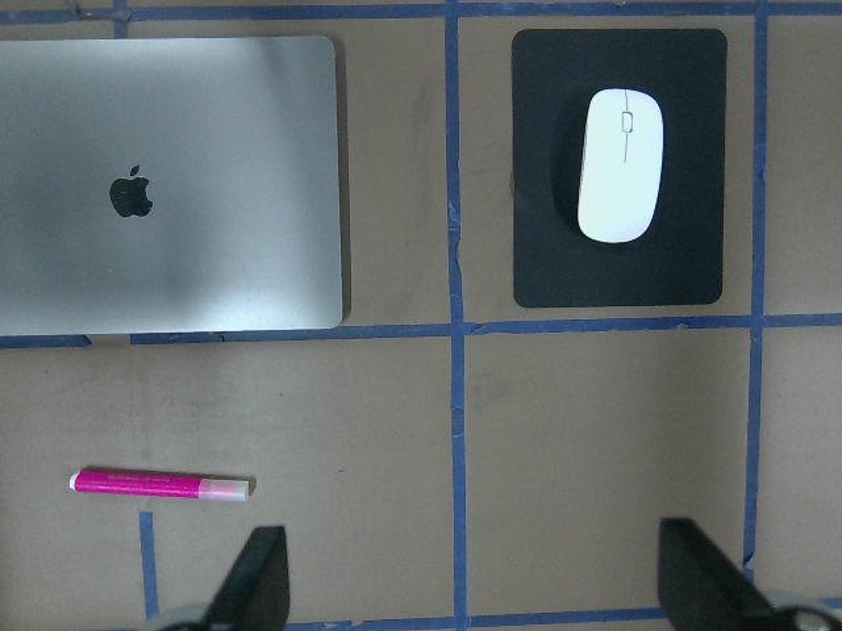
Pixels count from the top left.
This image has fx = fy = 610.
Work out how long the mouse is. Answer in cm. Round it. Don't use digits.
Eleven centimetres.
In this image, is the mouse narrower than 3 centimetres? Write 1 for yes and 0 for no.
0
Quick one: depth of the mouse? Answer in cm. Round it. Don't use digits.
Forty-four centimetres.
